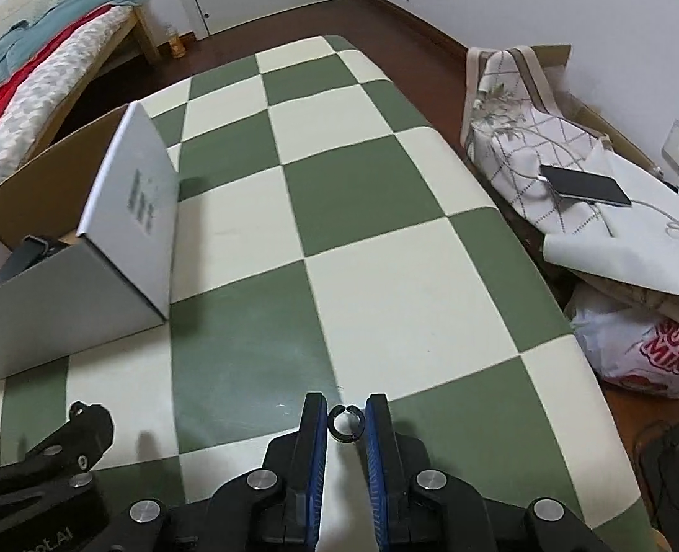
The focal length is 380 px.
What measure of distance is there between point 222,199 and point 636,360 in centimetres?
55.5

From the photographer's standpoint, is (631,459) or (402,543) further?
(631,459)

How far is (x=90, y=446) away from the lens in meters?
0.10

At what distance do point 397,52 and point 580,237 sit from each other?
45.02 inches

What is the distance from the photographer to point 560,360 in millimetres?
139

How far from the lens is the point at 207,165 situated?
0.25 metres

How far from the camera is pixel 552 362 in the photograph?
0.14m

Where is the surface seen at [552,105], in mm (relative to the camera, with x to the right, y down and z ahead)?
(420, -352, 626)

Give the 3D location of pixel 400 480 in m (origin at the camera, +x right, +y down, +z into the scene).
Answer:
(0.013, 0.042, 0.070)

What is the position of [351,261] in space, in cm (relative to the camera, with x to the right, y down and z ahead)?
(0.6, -0.7, 18.4)

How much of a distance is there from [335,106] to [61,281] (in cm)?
21.8

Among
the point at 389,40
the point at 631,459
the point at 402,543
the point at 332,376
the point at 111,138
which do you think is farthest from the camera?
the point at 389,40

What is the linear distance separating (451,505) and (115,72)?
260.7 cm

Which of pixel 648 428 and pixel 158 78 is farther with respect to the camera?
pixel 158 78

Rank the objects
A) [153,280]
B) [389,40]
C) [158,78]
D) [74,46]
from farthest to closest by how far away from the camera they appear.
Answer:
[158,78] > [389,40] > [74,46] > [153,280]

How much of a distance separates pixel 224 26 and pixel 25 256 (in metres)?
2.26

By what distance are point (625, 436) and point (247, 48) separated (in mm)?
1947

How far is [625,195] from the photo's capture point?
48.8 cm

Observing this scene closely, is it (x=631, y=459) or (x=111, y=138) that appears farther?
(x=631, y=459)

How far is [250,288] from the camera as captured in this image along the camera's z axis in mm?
185

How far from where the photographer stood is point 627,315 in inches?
17.35

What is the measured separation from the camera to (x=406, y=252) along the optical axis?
0.598ft

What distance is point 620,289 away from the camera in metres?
0.43
